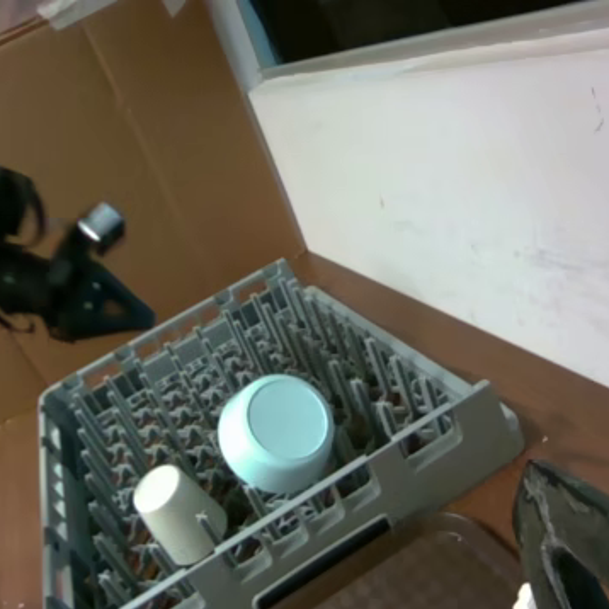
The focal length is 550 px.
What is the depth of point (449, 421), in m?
0.528
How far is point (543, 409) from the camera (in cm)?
59.6
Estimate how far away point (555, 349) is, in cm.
63.2
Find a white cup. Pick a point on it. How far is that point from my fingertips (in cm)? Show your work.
Where the fingertips would meet: pixel (233, 506), depth: about 9.5 cm
White cup: pixel (174, 500), depth: about 54.4 cm
Forward = object depth - fingertip depth = 54.4 - 9.5 = 44.9 cm
Right of the fingertips: about -5.9 cm
Down from the fingertips: about 16.0 cm
Straight-line distance = sqrt(forward^2 + right^2 + down^2) = sqrt(44.9^2 + (-5.9)^2 + 16.0^2) = 48.0 cm
